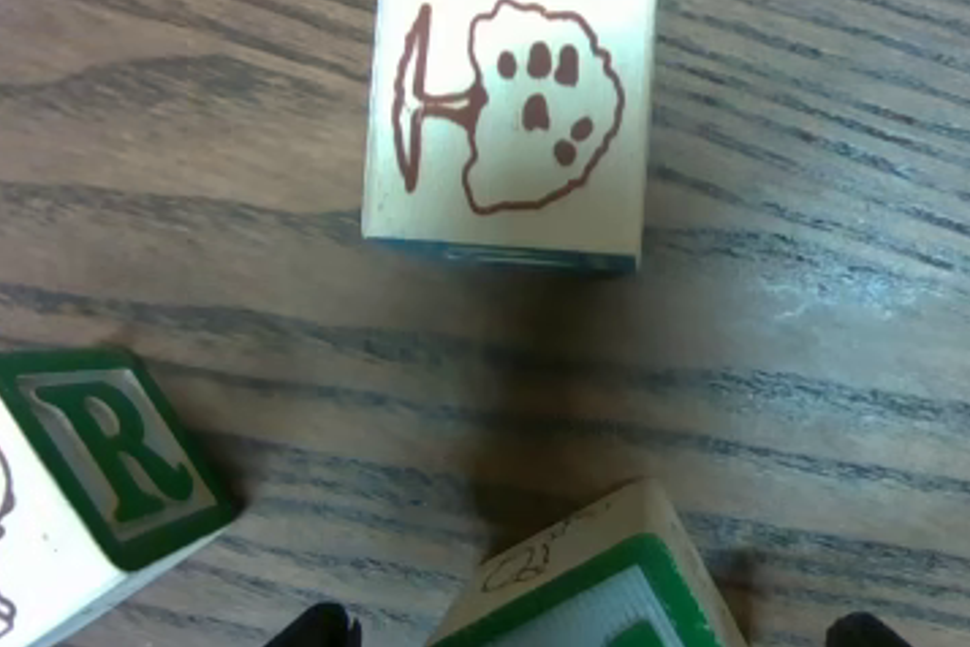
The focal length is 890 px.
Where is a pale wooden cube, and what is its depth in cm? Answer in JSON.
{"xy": [509, 93], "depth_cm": 9.3}
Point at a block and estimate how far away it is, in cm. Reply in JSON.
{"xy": [20, 498], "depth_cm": 9.5}
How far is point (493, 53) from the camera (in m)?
0.09
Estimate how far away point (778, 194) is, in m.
0.12
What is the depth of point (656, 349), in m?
0.12
